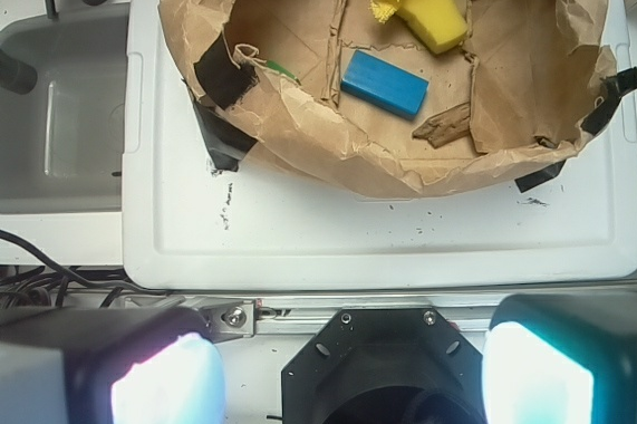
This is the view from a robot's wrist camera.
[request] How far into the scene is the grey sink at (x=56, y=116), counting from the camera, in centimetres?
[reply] About 38.8 centimetres from the camera.
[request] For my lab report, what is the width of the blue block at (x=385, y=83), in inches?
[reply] I'd say 1.3 inches.
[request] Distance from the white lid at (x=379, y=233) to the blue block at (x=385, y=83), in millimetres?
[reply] They're about 112 millimetres apart.
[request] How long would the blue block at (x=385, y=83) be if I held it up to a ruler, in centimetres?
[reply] I make the blue block at (x=385, y=83) about 6.1 centimetres.
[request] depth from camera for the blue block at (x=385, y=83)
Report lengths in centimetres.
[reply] I'd estimate 27.0 centimetres.
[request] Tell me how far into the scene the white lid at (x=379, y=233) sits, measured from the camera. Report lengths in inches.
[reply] Approximately 11.0 inches.
